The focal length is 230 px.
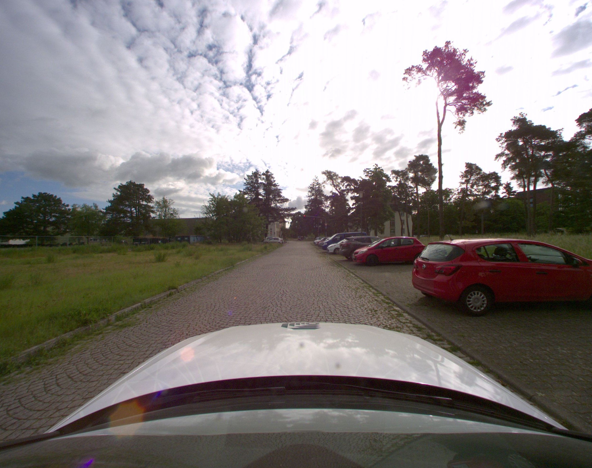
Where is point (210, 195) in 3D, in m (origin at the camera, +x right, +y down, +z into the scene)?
(-16.86, -7.47, 45.71)

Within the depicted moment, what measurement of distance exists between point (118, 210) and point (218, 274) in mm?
68535

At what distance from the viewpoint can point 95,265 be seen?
14.3 meters

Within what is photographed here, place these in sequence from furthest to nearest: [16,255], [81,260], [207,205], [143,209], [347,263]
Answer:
[143,209] → [207,205] → [16,255] → [81,260] → [347,263]

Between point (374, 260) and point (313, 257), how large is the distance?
6.43m

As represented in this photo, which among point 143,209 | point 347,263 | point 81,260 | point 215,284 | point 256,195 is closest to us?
point 215,284

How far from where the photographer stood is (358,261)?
488 inches

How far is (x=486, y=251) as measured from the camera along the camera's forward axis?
461 centimetres

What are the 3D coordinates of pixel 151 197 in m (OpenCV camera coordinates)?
(-48.09, -12.11, 77.56)

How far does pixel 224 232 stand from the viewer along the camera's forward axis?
43454mm

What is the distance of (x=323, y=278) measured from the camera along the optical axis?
27.8 feet

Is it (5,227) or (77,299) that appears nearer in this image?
(77,299)

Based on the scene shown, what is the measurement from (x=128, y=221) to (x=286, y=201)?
47842 mm

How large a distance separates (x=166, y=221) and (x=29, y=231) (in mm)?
37328

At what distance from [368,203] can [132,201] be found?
6532cm

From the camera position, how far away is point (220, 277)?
936cm

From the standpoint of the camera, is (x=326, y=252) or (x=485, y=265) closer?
(x=485, y=265)

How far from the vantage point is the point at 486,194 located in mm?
59760

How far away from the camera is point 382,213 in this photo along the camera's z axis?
195ft

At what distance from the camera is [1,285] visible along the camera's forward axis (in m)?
7.28

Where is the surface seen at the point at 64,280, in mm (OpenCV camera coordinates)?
(-8695, 1734, 8753)

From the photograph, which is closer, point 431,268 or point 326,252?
point 431,268

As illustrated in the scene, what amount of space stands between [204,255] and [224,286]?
14.4 metres
